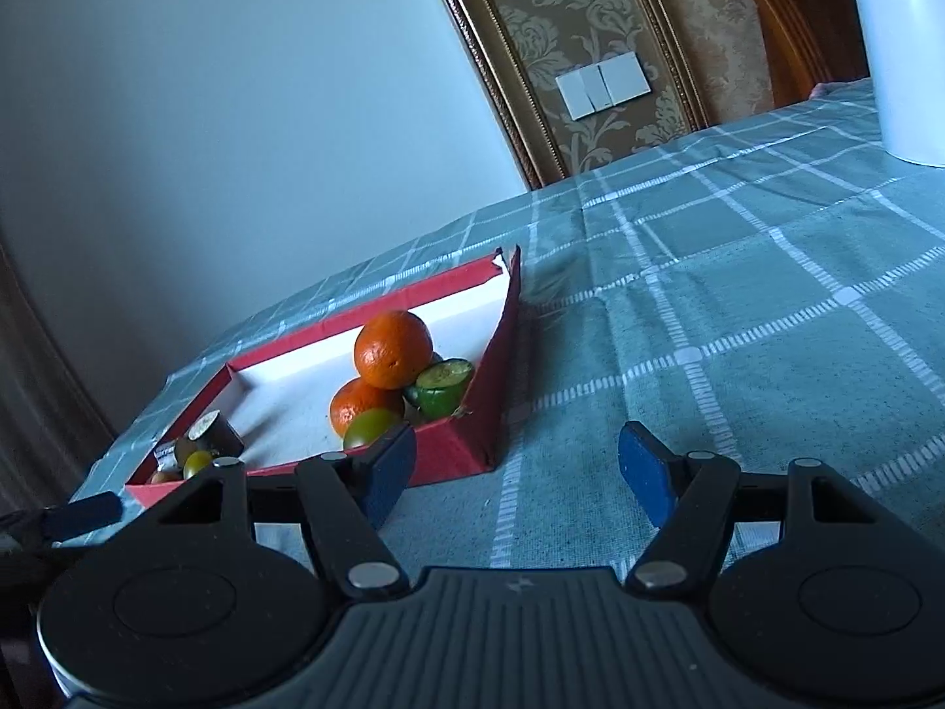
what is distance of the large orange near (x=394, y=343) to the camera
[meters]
The large orange near (x=394, y=343) sits about 0.250 m away.
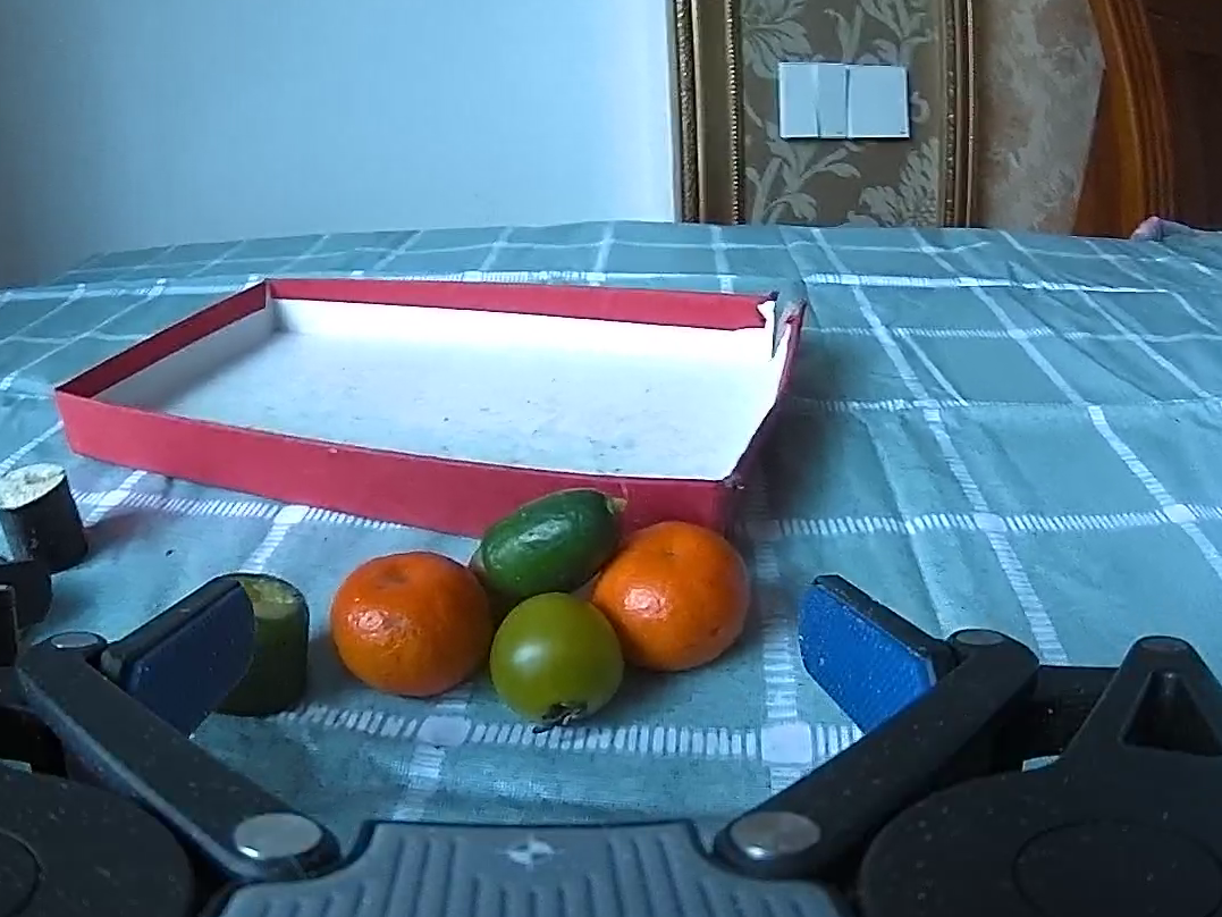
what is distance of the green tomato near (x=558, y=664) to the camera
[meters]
The green tomato near (x=558, y=664) sits about 0.210 m away.
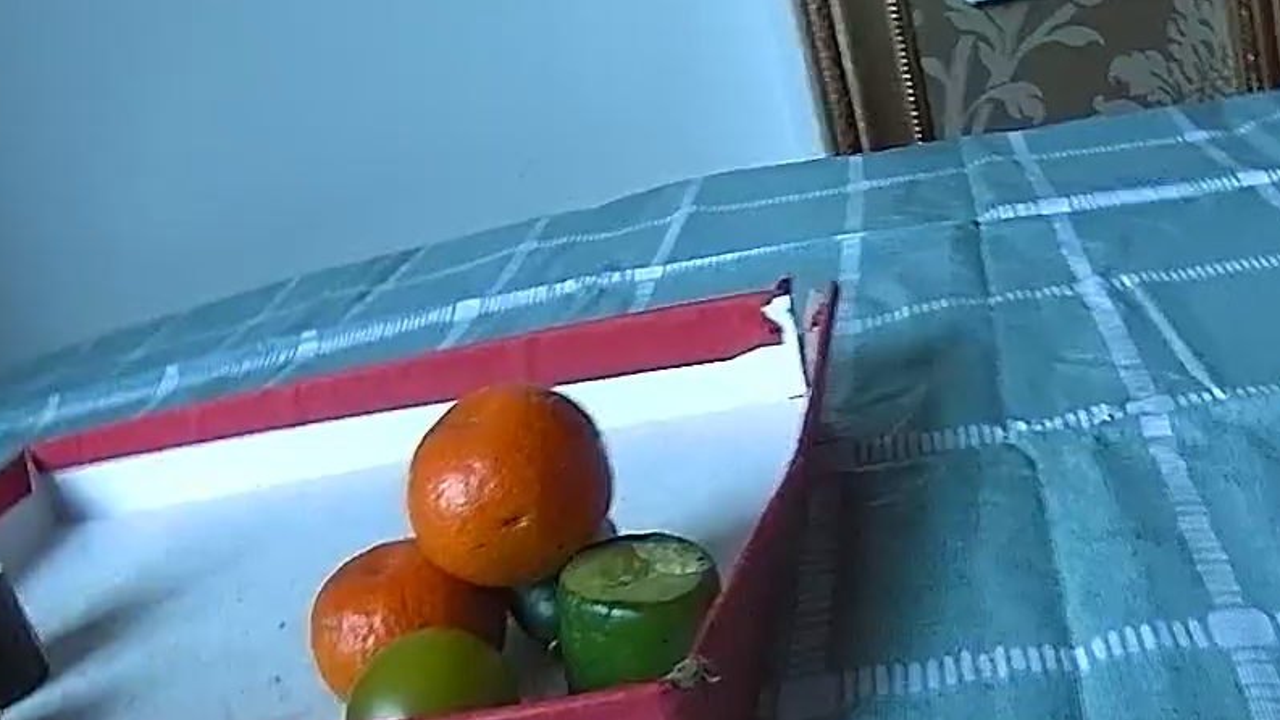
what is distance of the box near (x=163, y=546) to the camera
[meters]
The box near (x=163, y=546) sits about 0.385 m away.
